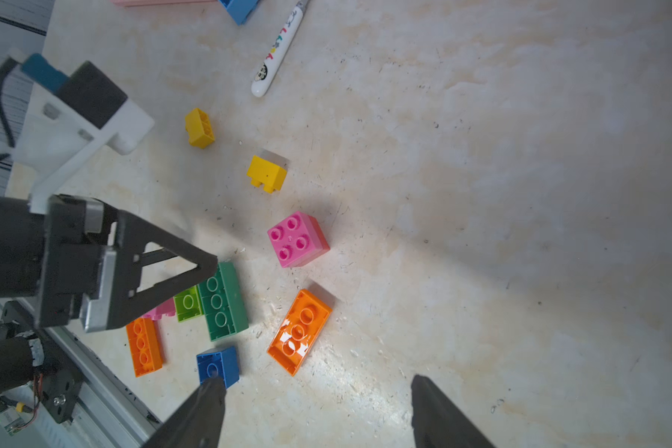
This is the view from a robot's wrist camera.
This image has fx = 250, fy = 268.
Measure the sideways offset of the small yellow brick at <267, 172> from the jaws.
I'd say 4.9 cm to the left.

Determine the vertical component, in the gripper camera image, of the small yellow brick at <267, 172>'s offset from the gripper's pointing line.
Moving 3.5 cm up aligns it.

Along the approach axis only, how far from the fingertips to the small yellow brick at <267, 172>?
The small yellow brick at <267, 172>: 17.0 cm.

